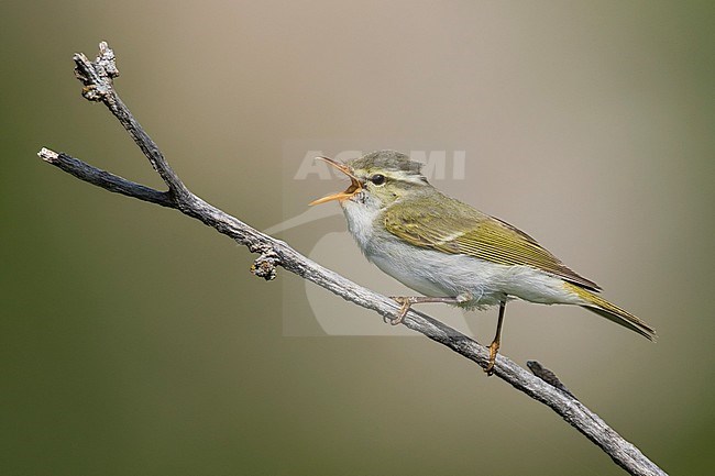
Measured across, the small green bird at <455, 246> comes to 4 cm.
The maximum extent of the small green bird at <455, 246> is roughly 10 cm.
